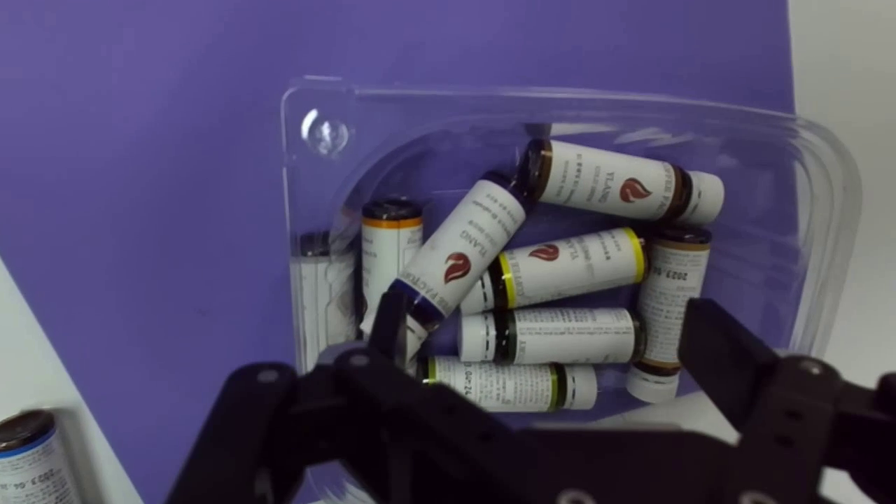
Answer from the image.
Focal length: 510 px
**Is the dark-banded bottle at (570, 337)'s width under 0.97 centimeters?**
No.

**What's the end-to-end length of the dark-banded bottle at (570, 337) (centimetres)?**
7.7 centimeters.

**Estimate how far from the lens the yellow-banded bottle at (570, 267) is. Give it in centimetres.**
20.1 centimeters.

